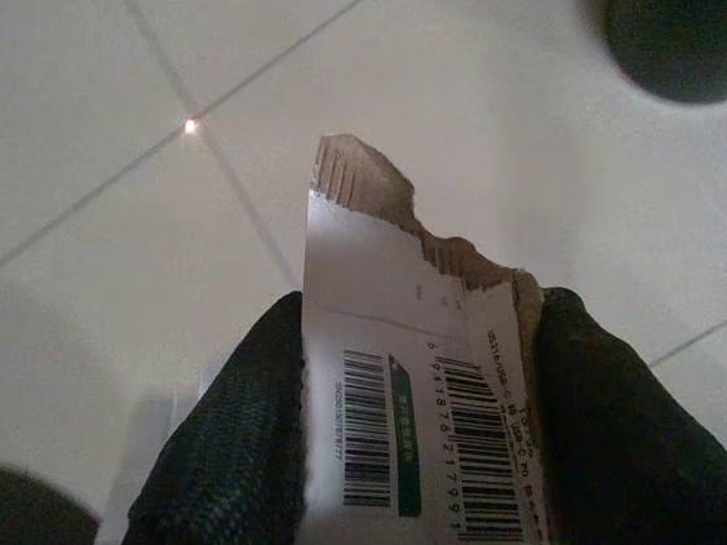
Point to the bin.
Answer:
(696, 30)

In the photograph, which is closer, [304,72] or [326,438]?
[326,438]

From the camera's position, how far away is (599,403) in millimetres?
71

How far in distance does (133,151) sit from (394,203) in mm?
668

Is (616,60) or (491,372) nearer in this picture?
(491,372)

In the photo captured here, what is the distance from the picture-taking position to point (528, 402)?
8.7cm

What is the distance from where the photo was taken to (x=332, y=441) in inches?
2.95

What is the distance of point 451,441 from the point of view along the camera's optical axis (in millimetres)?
81

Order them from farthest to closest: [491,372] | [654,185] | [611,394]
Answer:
[654,185] > [491,372] > [611,394]

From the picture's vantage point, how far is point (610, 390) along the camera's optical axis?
0.232ft

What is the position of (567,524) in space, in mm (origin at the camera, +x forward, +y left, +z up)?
(75, -30, -37)

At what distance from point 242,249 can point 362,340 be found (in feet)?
1.904

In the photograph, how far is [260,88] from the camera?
66.1cm

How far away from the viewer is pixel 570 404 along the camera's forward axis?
0.077m

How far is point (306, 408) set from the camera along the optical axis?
3.01 inches

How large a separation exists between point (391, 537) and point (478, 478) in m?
0.017

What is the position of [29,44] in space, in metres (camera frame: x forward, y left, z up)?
(0.795, 0.495, 0.338)

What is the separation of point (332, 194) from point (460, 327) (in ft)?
0.132
